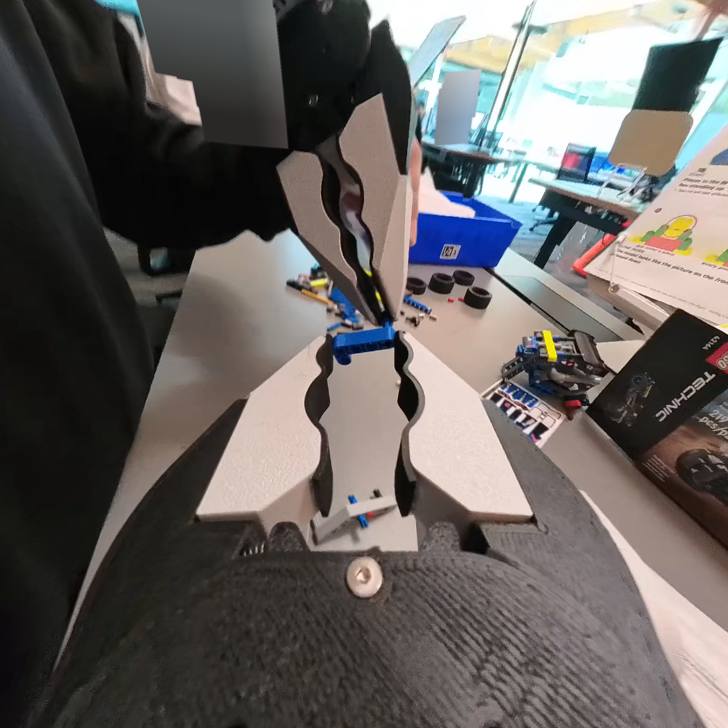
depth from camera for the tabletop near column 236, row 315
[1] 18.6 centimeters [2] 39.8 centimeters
[2]

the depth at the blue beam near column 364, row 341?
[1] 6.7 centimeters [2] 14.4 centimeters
[2]

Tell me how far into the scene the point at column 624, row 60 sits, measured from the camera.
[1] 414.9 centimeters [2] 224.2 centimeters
[1]

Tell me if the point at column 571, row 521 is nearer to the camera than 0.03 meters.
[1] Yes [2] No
[2]

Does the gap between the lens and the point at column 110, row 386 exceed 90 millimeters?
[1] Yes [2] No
[1]

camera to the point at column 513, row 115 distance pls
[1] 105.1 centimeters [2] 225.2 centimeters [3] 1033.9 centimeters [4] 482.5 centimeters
[4]

